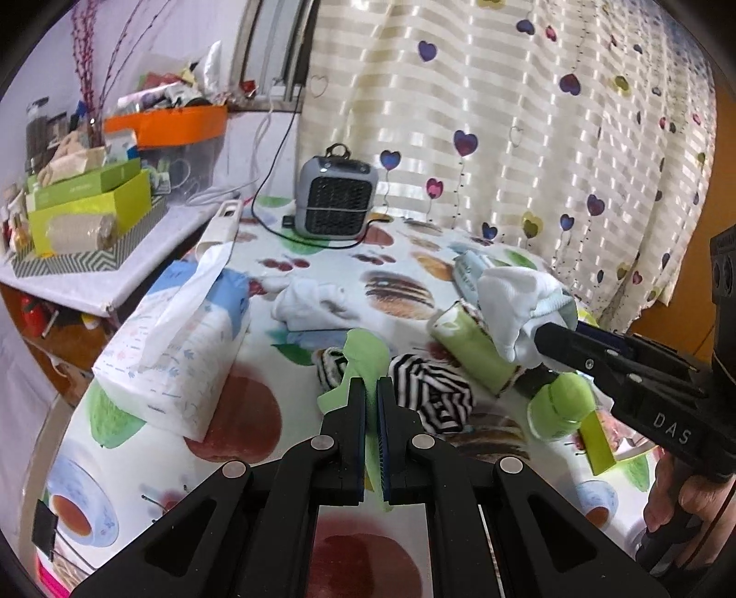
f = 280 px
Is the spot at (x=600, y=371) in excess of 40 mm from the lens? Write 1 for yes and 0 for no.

1

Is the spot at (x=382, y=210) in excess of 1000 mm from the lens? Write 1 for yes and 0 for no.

0

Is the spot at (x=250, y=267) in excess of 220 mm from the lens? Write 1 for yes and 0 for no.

1

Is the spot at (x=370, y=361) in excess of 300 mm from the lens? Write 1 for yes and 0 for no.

0

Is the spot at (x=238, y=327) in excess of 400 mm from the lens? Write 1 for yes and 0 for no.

0

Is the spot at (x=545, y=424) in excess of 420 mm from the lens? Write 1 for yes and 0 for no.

0

